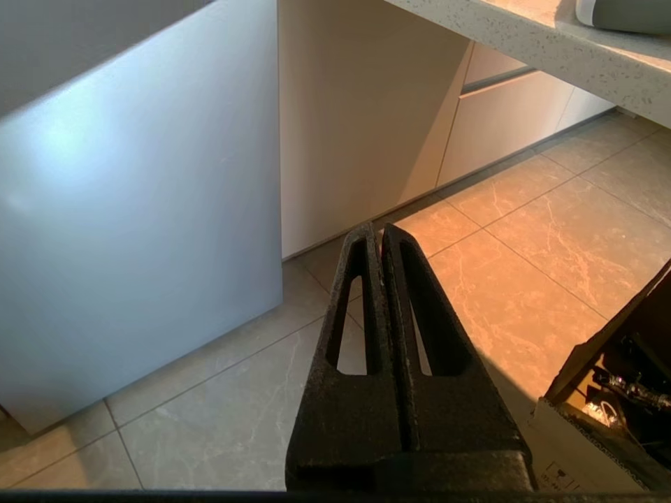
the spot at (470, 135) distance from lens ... 140.0 centimeters
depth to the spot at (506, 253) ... 139.4 centimeters
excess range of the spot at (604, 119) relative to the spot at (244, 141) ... 123.5 centimeters
